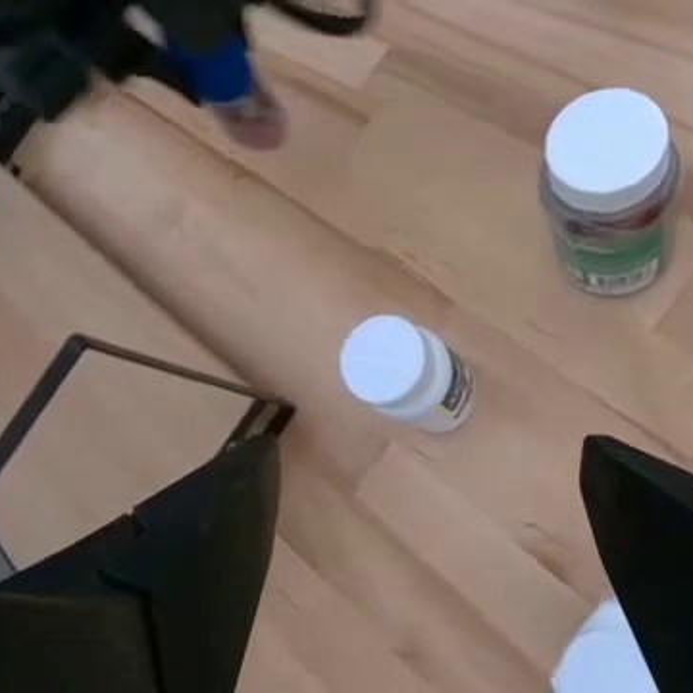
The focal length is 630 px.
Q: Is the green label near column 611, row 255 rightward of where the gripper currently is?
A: yes
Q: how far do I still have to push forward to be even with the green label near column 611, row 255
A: 7.9in
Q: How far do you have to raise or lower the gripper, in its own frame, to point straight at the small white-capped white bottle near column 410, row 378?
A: down by 2.3in
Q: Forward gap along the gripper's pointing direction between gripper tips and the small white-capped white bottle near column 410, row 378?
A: 6.9in
